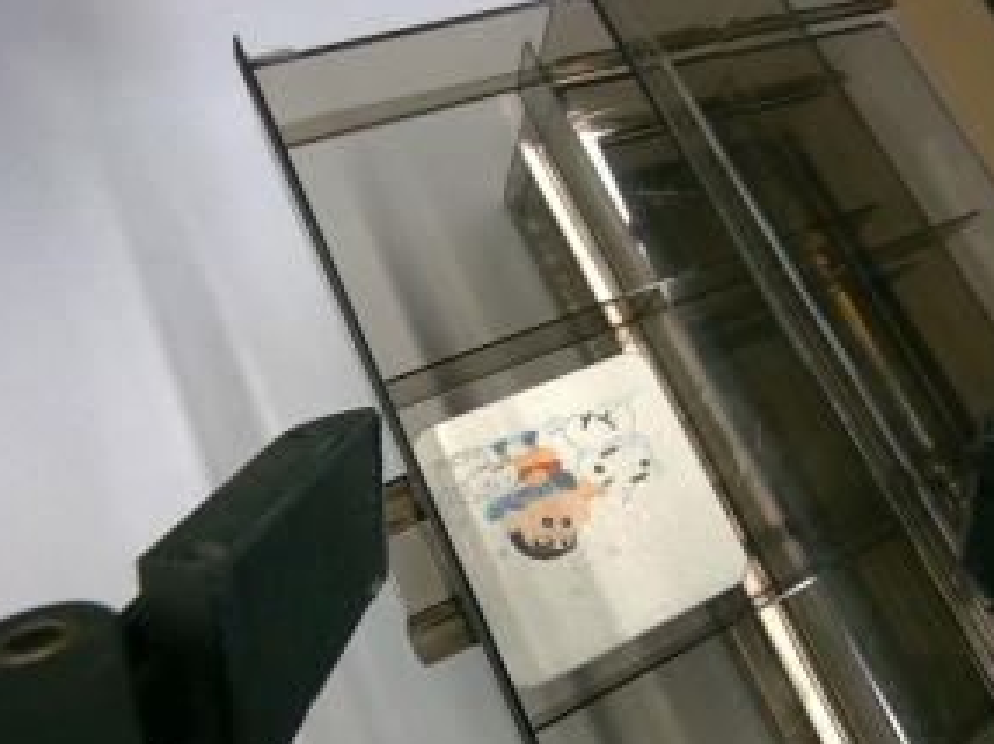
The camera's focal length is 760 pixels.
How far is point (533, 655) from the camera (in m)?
0.146
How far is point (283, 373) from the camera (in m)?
0.228
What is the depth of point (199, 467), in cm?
21.4
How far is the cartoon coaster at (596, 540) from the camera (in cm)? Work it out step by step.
True size: about 5.5 cm
Edge pixels: (518, 394), (638, 633)
Size in pixels = sqrt((638 - 518)^2 + (633 - 394)^2) = 267 px
Depth = focal length * true size / size in pixels = 760 * 5.5 / 267 = 15.7 cm
